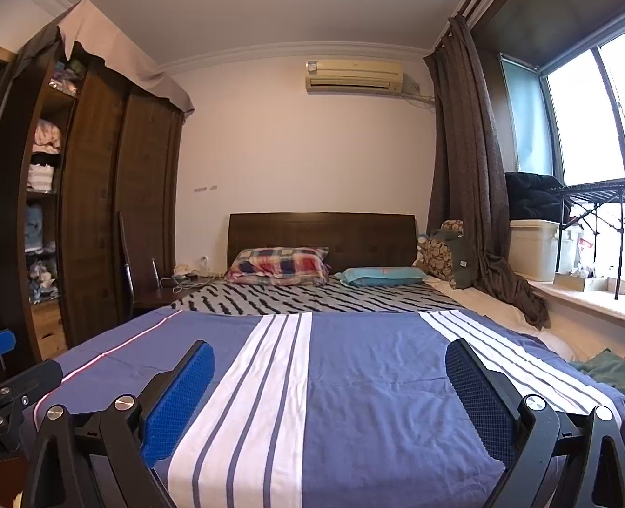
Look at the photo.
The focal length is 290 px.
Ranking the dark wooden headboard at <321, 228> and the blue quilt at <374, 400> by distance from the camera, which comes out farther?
Between the dark wooden headboard at <321, 228> and the blue quilt at <374, 400>, the object deeper in the scene is the dark wooden headboard.
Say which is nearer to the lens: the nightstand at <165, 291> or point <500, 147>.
In the depth comparison of the nightstand at <165, 291> and point <500, 147>, the closer one is point <500, 147>.
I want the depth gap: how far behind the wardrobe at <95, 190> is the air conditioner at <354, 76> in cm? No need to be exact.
The air conditioner at <354, 76> sits deeper in the scene than the wardrobe at <95, 190>, by 63 cm.
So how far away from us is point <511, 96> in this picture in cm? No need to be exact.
The camera's distance to point <511, 96> comes out to 148 cm.
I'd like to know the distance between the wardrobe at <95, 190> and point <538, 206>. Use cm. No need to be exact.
The real-world distance between the wardrobe at <95, 190> and point <538, 206> is approximately 257 cm.
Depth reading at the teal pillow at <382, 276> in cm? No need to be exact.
Relative to the camera, the teal pillow at <382, 276> sits at a depth of 177 cm.
